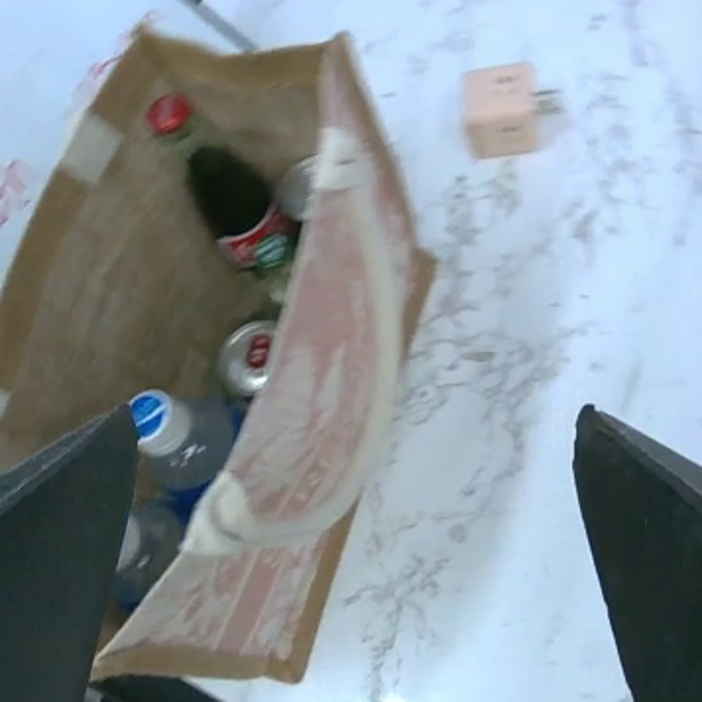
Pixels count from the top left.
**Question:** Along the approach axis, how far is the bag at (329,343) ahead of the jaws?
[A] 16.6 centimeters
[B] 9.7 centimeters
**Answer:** A

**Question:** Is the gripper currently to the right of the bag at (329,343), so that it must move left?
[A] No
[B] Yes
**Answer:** B

